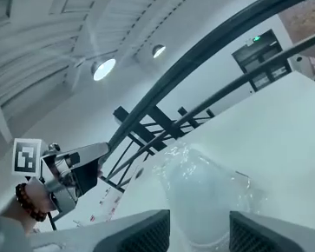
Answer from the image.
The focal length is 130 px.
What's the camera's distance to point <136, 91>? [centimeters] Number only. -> 495.1
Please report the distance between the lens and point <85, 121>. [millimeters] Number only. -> 3255
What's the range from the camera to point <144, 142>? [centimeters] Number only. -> 258.2
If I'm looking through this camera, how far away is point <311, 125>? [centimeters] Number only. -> 11.4
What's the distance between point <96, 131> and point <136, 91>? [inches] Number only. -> 88.5
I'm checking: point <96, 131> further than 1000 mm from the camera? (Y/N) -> Y
